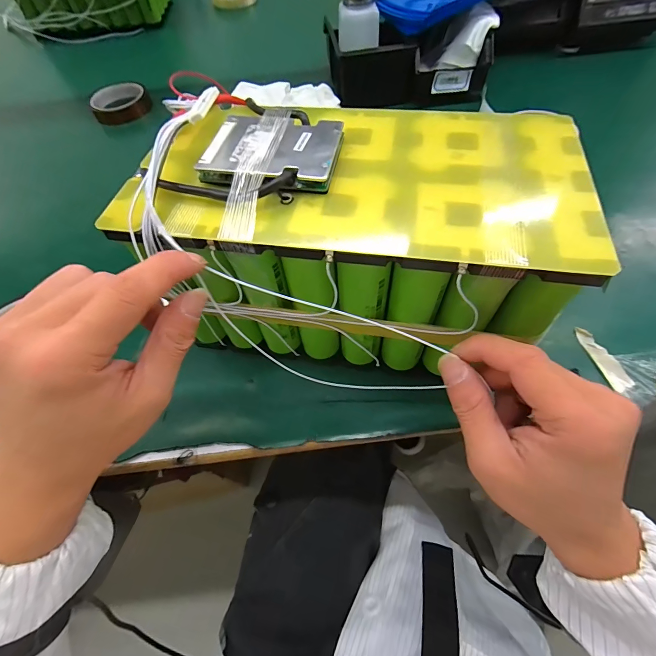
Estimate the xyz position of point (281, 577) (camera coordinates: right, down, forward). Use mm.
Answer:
(-45, 243, 337)

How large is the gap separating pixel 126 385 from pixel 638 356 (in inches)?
14.90

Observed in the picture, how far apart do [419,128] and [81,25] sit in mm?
875

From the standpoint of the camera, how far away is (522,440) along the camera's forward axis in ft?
0.59

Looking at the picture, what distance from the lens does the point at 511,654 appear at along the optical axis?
319 mm

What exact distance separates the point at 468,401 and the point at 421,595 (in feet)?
0.88

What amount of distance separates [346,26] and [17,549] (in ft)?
1.99

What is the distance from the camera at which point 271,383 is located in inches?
11.48

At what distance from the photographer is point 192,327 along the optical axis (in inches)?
7.46

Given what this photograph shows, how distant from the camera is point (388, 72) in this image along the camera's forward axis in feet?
1.57

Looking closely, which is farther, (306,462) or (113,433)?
(306,462)

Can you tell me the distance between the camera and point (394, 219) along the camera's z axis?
18.9 centimetres

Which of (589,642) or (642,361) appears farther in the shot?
(642,361)

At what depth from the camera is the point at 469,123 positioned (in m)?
0.23

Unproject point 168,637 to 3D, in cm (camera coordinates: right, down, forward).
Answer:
(-41.0, 79.8, 88.9)

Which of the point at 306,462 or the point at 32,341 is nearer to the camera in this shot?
the point at 32,341

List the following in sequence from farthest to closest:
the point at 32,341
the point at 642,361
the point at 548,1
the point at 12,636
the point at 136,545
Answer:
the point at 136,545
the point at 548,1
the point at 642,361
the point at 12,636
the point at 32,341

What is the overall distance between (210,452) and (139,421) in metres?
0.10

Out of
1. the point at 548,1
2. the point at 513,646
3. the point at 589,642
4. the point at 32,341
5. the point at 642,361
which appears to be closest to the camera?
the point at 32,341

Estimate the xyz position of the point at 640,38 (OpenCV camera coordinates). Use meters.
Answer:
(0.488, -0.452, 0.540)

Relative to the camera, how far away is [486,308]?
0.20 metres

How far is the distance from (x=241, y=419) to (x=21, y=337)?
6.59 inches

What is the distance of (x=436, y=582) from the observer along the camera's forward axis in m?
0.35
